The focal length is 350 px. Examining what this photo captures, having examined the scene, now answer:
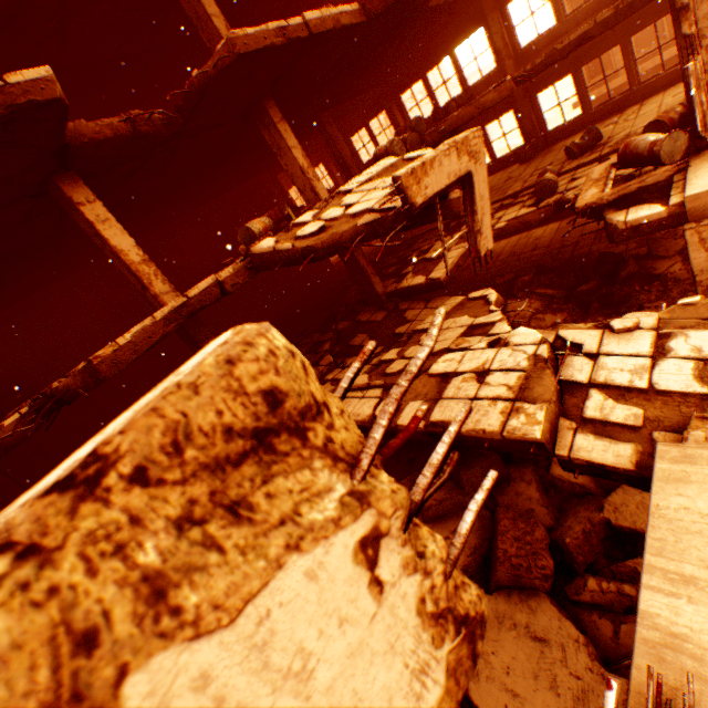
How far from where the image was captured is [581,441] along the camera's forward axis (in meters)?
3.75

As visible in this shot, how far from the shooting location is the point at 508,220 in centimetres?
1005

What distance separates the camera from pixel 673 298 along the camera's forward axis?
8.10m

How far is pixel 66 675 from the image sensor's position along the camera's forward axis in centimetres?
27

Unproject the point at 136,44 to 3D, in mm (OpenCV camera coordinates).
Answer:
(-5623, -7997, 9156)

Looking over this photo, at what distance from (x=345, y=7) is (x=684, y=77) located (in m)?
6.68

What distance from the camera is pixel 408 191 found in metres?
4.17

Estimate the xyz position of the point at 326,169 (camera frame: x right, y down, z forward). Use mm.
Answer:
(-1547, -10512, 20203)

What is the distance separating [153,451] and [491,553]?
587 cm

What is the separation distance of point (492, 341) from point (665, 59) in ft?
85.3

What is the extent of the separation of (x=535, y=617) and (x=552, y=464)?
7.60ft

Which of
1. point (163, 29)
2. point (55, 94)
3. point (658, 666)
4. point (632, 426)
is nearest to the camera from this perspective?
point (658, 666)

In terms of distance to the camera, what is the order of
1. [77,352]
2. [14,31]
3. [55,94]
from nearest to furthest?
[55,94]
[14,31]
[77,352]

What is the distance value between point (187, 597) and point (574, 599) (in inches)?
229

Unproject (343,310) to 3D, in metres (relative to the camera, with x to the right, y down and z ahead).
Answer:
(-0.35, -1.44, 11.66)

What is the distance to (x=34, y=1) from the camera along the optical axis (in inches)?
259

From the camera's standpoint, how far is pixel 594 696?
3.84 m

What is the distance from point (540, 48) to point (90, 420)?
20345mm

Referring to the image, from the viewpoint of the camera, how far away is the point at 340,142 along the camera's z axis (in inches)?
546

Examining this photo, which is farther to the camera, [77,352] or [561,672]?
[77,352]

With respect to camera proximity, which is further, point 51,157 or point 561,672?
point 51,157

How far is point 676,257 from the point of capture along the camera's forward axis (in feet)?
28.8

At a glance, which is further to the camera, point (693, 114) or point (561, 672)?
point (693, 114)
